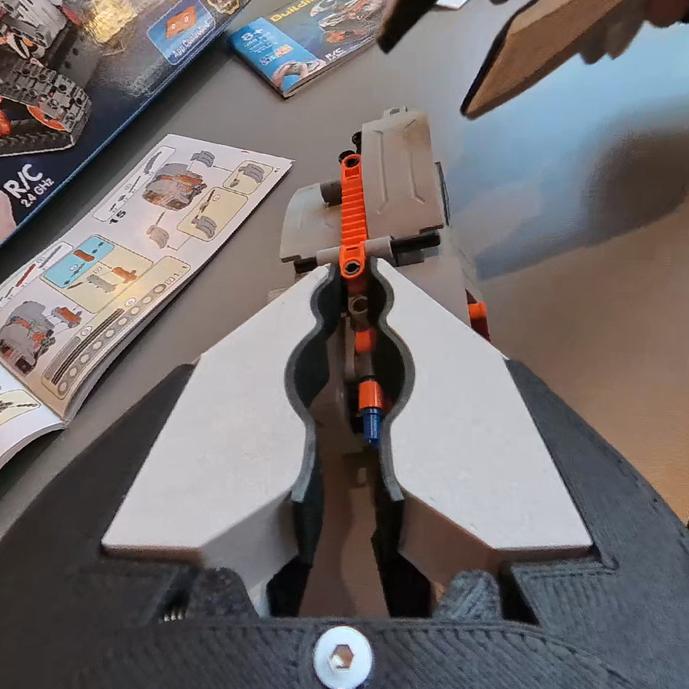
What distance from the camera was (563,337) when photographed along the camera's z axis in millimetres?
184

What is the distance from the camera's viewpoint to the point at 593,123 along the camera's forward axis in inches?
9.11

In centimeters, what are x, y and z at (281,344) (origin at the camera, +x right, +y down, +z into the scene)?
(-1.3, 0.0, 10.1)

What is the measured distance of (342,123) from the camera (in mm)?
297

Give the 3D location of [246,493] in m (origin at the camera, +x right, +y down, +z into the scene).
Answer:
(-0.014, 0.021, 0.073)

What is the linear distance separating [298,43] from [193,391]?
14.07 inches

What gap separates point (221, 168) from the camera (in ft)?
1.017

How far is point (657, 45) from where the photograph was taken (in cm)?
24.4

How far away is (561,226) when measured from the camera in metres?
0.208

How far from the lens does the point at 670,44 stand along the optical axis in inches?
9.46

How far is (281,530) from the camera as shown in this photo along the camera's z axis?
7.2cm

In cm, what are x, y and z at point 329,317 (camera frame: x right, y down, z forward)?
(-0.4, -0.8, 12.7)

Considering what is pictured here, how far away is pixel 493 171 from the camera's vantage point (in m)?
0.237
